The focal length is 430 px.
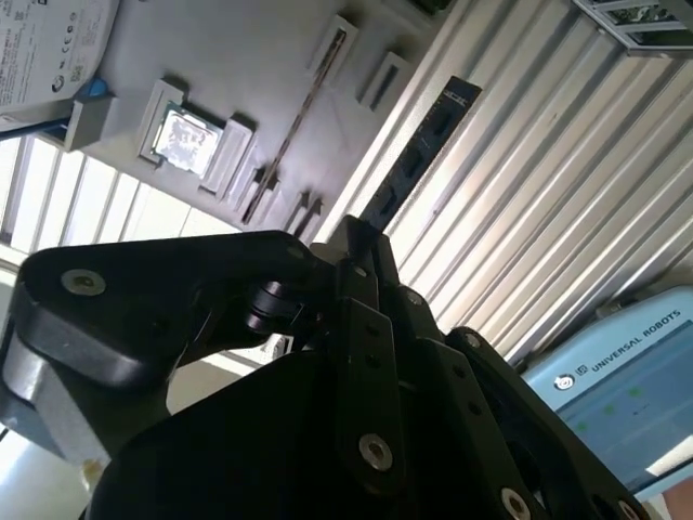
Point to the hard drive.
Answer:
[43,44]

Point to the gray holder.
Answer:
[235,147]

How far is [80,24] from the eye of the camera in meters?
0.22

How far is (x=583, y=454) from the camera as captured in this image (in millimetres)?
86

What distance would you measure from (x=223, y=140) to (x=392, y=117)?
113mm

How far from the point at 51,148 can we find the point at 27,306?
0.29 m

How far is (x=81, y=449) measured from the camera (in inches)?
2.46

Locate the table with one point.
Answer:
[563, 163]

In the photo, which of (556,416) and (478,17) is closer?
(556,416)

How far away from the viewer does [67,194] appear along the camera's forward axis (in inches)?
12.21

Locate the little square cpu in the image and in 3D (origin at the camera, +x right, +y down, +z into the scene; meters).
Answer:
(186,134), at (-0.102, -0.080, 0.274)

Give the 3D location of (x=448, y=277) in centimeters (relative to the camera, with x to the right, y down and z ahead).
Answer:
(8.4, 1.5, 35.1)

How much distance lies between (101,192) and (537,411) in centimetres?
31.9

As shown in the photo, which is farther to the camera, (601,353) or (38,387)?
(601,353)

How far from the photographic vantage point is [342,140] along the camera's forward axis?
28.9cm

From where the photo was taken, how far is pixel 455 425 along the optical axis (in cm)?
7.5

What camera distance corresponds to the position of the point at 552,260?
34.5cm

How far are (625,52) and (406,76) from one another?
5.67 inches

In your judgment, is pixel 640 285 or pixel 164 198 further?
pixel 640 285

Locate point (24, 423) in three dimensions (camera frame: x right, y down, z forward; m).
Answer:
(-0.057, 0.029, 0.075)

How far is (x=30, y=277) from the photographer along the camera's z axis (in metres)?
0.07

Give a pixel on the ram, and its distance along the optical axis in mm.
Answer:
[428,134], 136 mm
